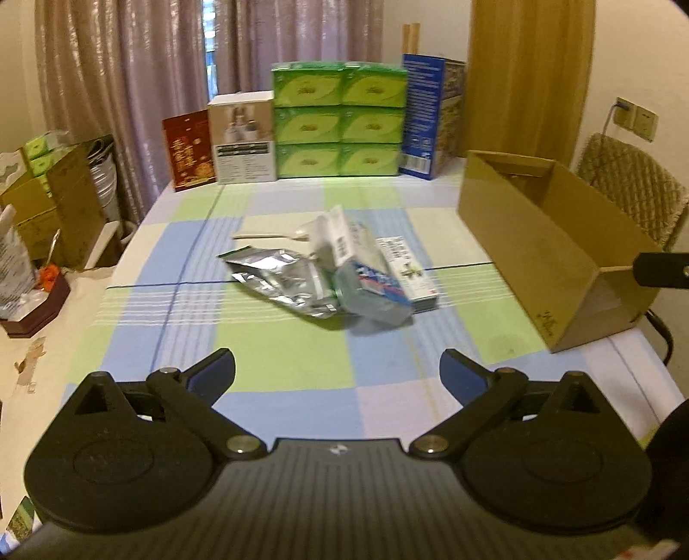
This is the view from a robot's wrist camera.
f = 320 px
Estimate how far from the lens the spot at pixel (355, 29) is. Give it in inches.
Looks like 47.4in.
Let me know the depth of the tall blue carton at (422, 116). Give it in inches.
Somewhere near 23.7in.
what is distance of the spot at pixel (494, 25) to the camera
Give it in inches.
Close to 22.7in.
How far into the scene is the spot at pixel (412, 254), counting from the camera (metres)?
The depth is 0.426m.
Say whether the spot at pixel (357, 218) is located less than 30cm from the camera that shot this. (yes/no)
no
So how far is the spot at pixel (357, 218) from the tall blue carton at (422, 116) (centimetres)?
Looks like 28.2cm.
